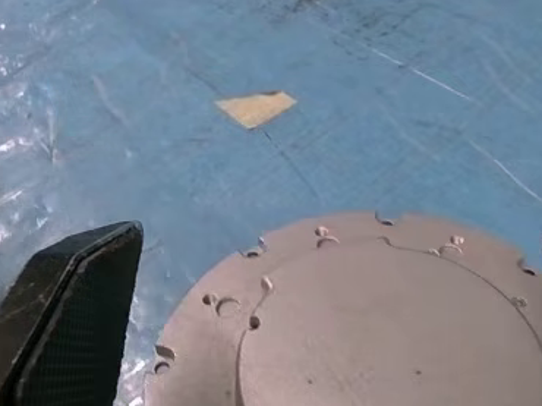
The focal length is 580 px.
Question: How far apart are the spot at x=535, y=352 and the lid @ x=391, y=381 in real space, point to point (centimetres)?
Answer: 2.3 centimetres.

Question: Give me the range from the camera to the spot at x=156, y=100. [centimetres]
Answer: 25.2 centimetres.

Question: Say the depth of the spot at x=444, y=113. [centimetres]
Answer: 20.7 centimetres.

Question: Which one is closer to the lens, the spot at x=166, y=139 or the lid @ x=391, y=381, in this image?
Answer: The lid @ x=391, y=381.

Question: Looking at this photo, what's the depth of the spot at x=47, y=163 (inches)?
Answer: 9.4 inches.

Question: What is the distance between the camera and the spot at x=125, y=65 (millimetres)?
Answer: 277 millimetres.

